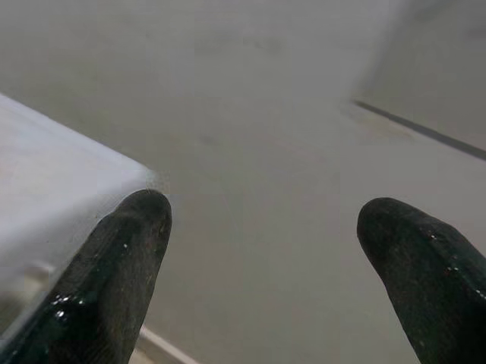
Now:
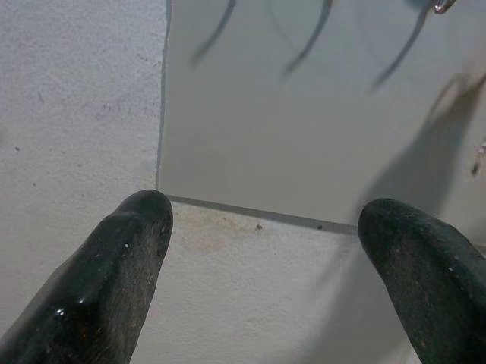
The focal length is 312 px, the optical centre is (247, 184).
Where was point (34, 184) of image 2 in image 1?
[288, 79]
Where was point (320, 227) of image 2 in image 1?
[453, 146]
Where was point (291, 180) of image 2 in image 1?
[446, 109]
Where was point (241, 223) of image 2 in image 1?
[402, 131]
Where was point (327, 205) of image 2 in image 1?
[465, 131]
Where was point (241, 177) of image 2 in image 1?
[415, 100]
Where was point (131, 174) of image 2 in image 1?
[348, 84]
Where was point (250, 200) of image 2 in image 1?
[414, 117]
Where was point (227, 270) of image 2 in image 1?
[379, 161]
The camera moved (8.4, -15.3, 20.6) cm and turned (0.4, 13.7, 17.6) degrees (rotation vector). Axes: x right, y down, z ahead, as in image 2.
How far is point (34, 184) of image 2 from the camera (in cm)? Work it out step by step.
Same point in image 1: (288, 79)
Lens distortion: small
Without the rotation = (288, 79) rotated by (-0.4, -13.7, -17.6) degrees = (181, 84)
Shift in x = 181 − 34 = 147 px
Pixels from centre = 181 − 247 = -66 px
Depth = (focal length × move right − pixels from centre × move ahead) / shift = (312 × 8.4 − (-66) × 20.6) / 147 = (2620.8 − (-1359.6)) / 147 = 3980.4 / 147 = 27.1 cm
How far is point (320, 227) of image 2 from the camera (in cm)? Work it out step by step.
Same point in image 1: (453, 146)
Lens distortion: small
Without the rotation = (453, 146) rotated by (-0.4, -13.7, -17.6) degrees = (342, 109)
Shift in y = 109 − 227 = -118 px
Pixels from centre = 109 − 184 = -75 px
Depth = (focal length × move down − pixels from centre × move ahead) / shift = (312 × (-15.3) − (-75) × 20.6) / (-118) = (-4773.6 − (-1545)) / (-118) = -3228.6 / (-118) = 27.4 cm
